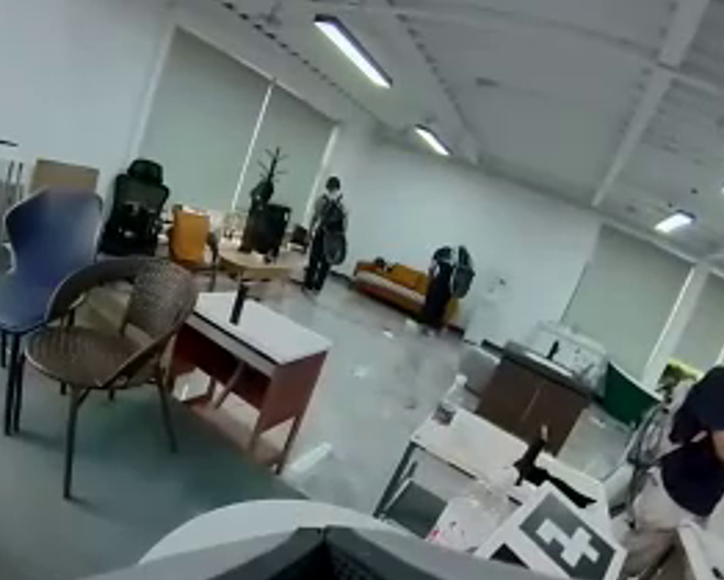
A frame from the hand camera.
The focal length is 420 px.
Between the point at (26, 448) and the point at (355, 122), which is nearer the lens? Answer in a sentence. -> Comparing the point at (355, 122) with the point at (26, 448), the nearer to the camera is the point at (26, 448).
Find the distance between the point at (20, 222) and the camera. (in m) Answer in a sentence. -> The photo places the point at (20, 222) at a depth of 1.36 meters.
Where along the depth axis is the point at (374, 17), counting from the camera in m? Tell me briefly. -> The depth of the point at (374, 17) is 3.00 meters.
